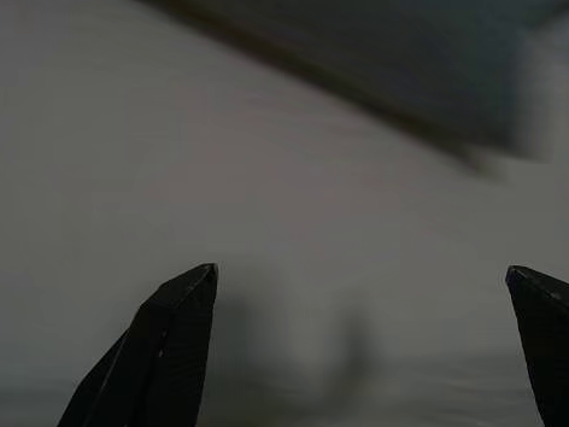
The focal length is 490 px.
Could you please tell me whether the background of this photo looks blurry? Yes, the background looks blurry.
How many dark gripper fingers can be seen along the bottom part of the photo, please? There are two dark gripper fingers.
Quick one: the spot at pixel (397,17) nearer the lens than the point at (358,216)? Yes
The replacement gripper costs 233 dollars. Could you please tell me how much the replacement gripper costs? The replacement gripper costs 233 dollars.
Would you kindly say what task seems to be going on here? The gripper seems to be open and moving or hovering near a pale surface, but the exact task isn't clear from this photo.
